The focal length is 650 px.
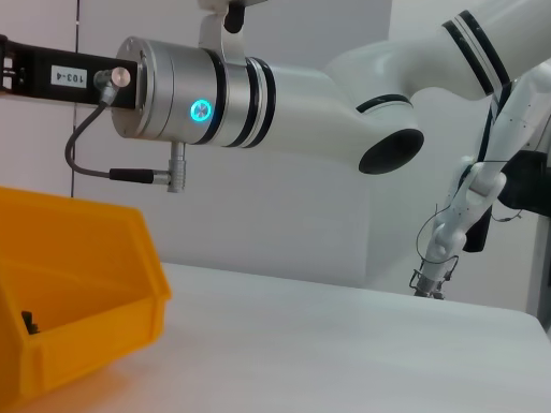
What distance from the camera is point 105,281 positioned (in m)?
0.50

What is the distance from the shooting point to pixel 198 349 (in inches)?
21.60

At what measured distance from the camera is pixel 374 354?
569mm

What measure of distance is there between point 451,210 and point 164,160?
1209 millimetres

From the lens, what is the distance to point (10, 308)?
1.211 feet

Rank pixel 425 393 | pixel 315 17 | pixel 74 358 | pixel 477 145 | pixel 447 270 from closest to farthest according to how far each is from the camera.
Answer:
pixel 74 358 → pixel 425 393 → pixel 315 17 → pixel 447 270 → pixel 477 145

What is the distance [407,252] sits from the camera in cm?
246.3

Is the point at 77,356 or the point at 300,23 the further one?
the point at 300,23

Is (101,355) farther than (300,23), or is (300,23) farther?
(300,23)

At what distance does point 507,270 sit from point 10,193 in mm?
2154

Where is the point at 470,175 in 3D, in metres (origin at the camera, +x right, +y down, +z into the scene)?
(0.545, -0.087, 1.834)

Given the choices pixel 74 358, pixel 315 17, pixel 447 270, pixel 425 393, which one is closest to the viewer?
pixel 74 358

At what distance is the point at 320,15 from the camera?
78.5 centimetres

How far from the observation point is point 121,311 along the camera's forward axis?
443mm

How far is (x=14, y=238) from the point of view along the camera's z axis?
54.1cm

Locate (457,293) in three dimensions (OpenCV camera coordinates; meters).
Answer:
(0.676, 0.325, 2.451)

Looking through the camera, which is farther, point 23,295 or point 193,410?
point 23,295

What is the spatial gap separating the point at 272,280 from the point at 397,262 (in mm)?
1751

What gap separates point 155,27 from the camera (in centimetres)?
82.6

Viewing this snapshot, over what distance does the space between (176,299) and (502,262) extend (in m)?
1.95

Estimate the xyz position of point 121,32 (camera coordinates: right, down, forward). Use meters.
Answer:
(-0.195, -0.221, 0.835)

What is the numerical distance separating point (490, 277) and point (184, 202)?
1833 millimetres

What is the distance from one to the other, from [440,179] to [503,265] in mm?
386
